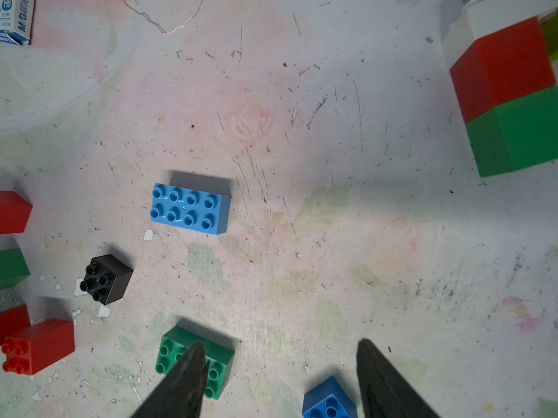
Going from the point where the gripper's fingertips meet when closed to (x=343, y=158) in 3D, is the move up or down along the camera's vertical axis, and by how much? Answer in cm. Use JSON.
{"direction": "up", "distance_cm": 9.1}

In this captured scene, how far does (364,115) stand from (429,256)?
4.46 inches

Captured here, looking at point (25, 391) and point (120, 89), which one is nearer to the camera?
point (120, 89)

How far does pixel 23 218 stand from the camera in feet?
0.847

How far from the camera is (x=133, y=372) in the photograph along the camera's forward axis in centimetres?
23.7

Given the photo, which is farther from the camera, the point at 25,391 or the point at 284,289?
the point at 25,391

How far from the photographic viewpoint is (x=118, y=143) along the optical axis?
0.240 m

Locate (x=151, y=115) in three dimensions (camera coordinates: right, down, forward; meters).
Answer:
(-0.125, -0.085, 0.232)

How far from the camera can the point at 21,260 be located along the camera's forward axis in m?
0.263

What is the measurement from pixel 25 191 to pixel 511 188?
1.536 feet

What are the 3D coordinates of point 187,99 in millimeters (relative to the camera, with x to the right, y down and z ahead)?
(-86, -96, 224)

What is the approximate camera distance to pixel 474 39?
0.147m

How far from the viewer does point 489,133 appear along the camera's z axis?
15.5 cm

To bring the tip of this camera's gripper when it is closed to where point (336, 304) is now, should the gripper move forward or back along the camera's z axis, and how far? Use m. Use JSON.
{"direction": "forward", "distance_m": 0.101}

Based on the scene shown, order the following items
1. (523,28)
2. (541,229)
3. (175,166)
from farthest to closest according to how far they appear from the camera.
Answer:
(175,166) > (541,229) > (523,28)

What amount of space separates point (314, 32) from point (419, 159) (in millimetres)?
128

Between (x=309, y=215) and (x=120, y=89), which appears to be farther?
(x=120, y=89)

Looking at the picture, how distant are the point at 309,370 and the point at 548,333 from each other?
0.174 meters

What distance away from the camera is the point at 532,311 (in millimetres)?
167

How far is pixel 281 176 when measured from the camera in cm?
20.4

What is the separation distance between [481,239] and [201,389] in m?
0.202

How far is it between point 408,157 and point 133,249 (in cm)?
26.3

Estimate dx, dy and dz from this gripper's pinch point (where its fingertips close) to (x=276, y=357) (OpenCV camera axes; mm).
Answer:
(-1, 69, 112)

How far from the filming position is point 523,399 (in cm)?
16.8

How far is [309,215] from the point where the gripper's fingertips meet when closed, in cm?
11.9

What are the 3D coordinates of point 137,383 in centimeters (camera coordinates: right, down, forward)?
(-14.7, 16.8, 23.6)

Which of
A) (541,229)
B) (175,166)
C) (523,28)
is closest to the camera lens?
(523,28)
